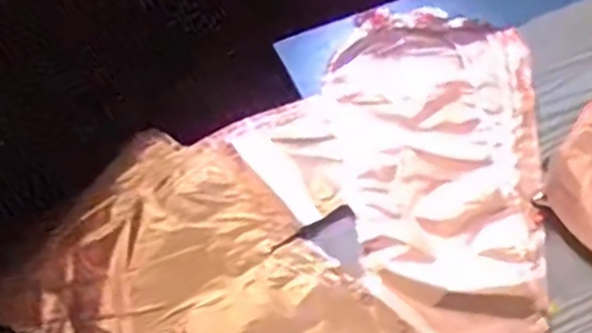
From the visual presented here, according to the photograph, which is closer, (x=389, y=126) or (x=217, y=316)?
(x=217, y=316)

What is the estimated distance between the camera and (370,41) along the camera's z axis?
641 mm

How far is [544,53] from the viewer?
59.0 cm

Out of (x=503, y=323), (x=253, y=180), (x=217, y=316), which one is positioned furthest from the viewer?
(x=253, y=180)

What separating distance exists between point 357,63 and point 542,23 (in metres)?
0.16

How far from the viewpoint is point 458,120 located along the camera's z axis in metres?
0.55

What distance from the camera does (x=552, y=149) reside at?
0.51 metres

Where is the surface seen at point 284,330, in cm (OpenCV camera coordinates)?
(-0.7, 9.9, 45.2)

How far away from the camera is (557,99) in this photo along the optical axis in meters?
0.55

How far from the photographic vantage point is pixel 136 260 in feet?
1.69

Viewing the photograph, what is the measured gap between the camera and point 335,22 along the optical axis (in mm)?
701

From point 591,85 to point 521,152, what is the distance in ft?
0.32

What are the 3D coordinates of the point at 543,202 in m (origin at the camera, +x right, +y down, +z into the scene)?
(0.163, 0.023, 0.476)

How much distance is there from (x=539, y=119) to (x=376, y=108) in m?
0.12

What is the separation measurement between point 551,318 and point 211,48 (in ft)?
1.05

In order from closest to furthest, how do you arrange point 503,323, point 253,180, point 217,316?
1. point 503,323
2. point 217,316
3. point 253,180

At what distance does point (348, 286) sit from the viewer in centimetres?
46.6

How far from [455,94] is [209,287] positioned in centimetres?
23.4

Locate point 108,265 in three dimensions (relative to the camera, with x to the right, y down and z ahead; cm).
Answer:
(-12.3, 6.6, 51.7)

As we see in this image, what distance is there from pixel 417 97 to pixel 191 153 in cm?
17.5

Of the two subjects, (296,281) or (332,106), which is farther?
(332,106)

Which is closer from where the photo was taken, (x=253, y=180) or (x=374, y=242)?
(x=374, y=242)

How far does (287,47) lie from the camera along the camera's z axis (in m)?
0.68
